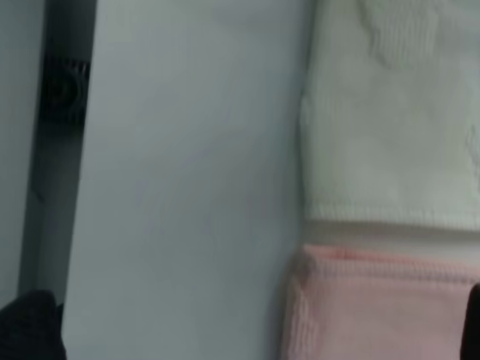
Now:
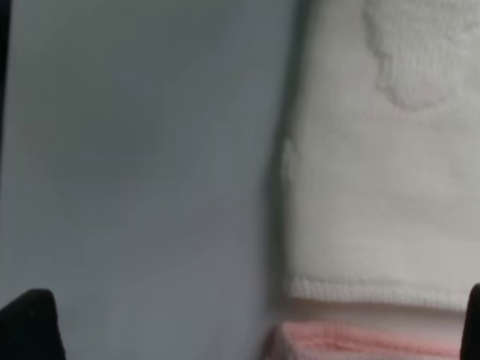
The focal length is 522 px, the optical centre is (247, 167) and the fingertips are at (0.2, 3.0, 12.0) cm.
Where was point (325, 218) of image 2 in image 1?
[334, 155]
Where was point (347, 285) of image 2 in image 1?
[353, 208]
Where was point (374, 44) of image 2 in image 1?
[366, 22]
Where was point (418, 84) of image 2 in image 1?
[400, 50]
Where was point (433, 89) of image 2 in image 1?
[412, 53]
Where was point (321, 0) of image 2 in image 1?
out of view
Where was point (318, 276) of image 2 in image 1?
[331, 201]
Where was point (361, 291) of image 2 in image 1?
[364, 212]
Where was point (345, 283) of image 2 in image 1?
[351, 206]
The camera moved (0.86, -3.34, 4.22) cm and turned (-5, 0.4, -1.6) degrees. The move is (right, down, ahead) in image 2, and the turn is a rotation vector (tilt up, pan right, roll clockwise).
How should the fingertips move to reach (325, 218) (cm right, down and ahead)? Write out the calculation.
Same point in image 1: (334, 155)
Lens distortion: small
Corrected for the turn = (334, 155) rotated by (5, -0.4, 1.6) degrees = (332, 112)
Shift in y = 112 - 218 = -106 px
Pixels from centre = 112 - 167 = -55 px
Depth = (focal length * move down - pixels from centre * move ahead) / shift = (522 * (-3.34) - (-55) * 4.22) / (-106) = (-1743.48 - (-232.1)) / (-106) = -1511.38 / (-106) = 14.3 cm
Right of the camera = (x - centre x) * depth / focal length = (325 - 247) * 14.3 / 522 = 2.1 cm
Down from the camera = (y - centre y) * depth / focal length = (218 - 167) * 14.3 / 522 = 1.4 cm
From the fingertips = (right, down, depth) - fingertips = (2.1, 1.4, 14.3) - (0.2, 3.0, 12.0) = (1.9, -1.6, 2.3) cm
Between the fingers? no
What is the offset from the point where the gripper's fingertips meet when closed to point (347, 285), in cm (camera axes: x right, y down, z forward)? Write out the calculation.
Same point in image 1: (353, 208)
Lens distortion: small
Corrected for the turn = (353, 208) rotated by (5, -0.4, 1.6) degrees = (348, 165)
Shift in y = 165 - 285 = -120 px
Pixels from centre = 165 - 167 = -2 px
Depth = (focal length * move down - pixels from centre * move ahead) / shift = (522 * (-3.34) - (-2) * 4.22) / (-120) = (-1743.48 - (-8.44)) / (-120) = -1735.04 / (-120) = 14.5 cm
Right of the camera = (x - centre x) * depth / focal length = (347 - 247) * 14.5 / 522 = 2.8 cm
Down from the camera = (y - centre y) * depth / focal length = (285 - 167) * 14.5 / 522 = 3.3 cm
From the fingertips = (right, down, depth) - fingertips = (2.8, 3.3, 14.5) - (0.2, 3.0, 12.0) = (2.6, 0.3, 2.5) cm
Between the fingers? no
